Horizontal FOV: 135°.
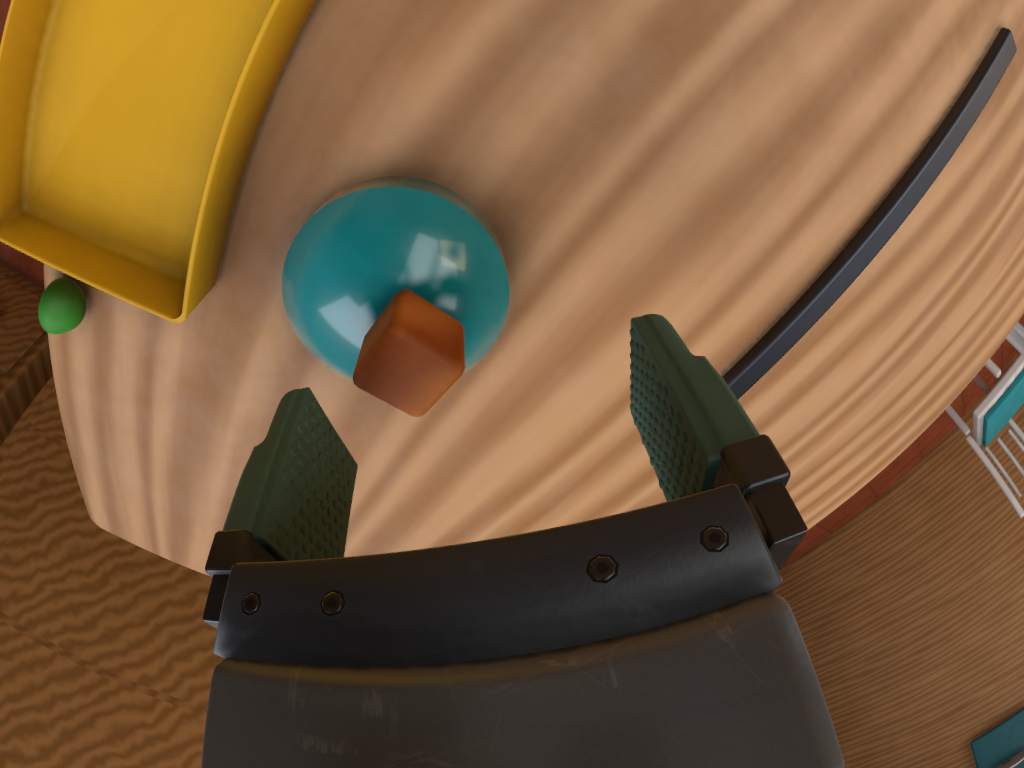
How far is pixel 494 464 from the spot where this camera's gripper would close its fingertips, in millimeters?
156

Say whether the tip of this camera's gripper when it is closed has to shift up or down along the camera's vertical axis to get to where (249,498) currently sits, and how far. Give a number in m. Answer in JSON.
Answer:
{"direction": "down", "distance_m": 0.022}

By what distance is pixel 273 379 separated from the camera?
0.714ft

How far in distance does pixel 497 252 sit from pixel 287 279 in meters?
0.088

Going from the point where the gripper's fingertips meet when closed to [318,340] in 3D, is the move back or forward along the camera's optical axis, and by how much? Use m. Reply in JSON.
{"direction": "forward", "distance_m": 0.034}

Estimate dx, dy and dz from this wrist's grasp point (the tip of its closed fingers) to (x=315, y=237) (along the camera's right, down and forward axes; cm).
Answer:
(-6.4, -6.1, 1.7)

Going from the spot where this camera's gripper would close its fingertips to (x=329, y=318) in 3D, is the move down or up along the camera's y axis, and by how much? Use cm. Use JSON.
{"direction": "up", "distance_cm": 3.0}

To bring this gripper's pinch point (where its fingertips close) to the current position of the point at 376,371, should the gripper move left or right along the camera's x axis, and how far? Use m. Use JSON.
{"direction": "left", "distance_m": 0.033}

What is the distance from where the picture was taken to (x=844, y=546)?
2392mm

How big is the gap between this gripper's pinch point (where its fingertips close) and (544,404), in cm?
12.2

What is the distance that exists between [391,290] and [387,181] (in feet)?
0.148

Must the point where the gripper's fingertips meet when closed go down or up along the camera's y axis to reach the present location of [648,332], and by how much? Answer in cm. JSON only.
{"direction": "up", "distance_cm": 1.8}

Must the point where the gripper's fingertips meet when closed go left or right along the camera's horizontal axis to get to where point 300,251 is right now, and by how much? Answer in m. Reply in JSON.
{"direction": "left", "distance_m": 0.072}

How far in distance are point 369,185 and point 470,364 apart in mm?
90

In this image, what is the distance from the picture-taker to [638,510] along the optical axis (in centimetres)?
6.5

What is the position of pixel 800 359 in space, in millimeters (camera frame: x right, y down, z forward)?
(195, -17, 249)

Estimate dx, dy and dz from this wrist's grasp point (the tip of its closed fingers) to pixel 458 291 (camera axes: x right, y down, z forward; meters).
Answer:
(-0.009, -0.039, 0.028)

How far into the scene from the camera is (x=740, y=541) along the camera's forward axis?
5.6cm

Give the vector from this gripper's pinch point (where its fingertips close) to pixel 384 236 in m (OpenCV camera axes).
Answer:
(-0.035, -0.058, 0.014)

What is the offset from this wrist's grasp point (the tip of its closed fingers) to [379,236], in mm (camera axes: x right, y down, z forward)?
(-37, -58, 14)
